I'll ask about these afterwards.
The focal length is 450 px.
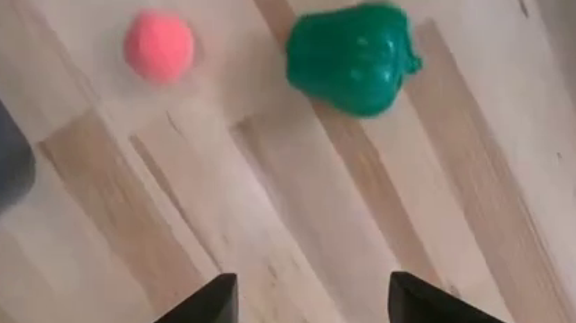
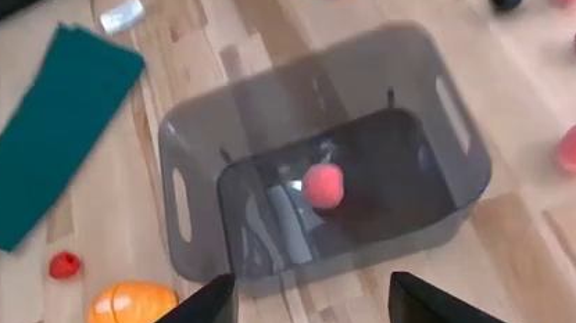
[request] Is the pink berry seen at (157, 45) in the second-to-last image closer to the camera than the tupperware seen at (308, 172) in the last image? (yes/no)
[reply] yes
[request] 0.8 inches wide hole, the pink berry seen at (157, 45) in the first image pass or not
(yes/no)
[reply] no
